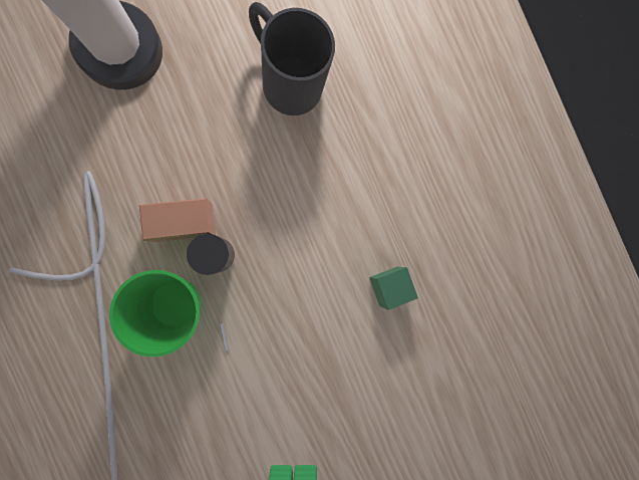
**Question:** Quick one: the mug @ <294, 55> or the cylinder @ <210, 254>, which is farther out from the camera?
A. the cylinder
B. the mug
**Answer:** B. the mug

**Question:** How far is the cup @ <154, 312> from me, looking through this camera?
A. 928 mm
B. 422 mm
**Answer:** B. 422 mm

**Question:** Estimate the camera's range to the block @ <393, 287>.
A. 117 mm
B. 424 mm
C. 223 mm
**Answer:** B. 424 mm

**Question:** Which is farther out, point <606, 30> or point <181, 385>?
A. point <181, 385>
B. point <606, 30>
**Answer:** B. point <606, 30>

**Question:** Find the depth of point <485, 62>.
A. 110 mm
B. 488 mm
C. 232 mm
**Answer:** B. 488 mm

**Question:** Work out how far point <606, 30> is from the cup @ <154, 312>.
A. 7584 mm
B. 1666 mm
C. 3555 mm
D. 781 mm
**Answer:** B. 1666 mm

**Question:** Which one's further back, point <180, 341> or point <618, 72>?
A. point <180, 341>
B. point <618, 72>
**Answer:** B. point <618, 72>

**Question:** Next, the distance between the cylinder @ <210, 254> and point <600, 346>.
A. 142 mm
B. 261 mm
C. 888 mm
D. 482 mm
**Answer:** D. 482 mm

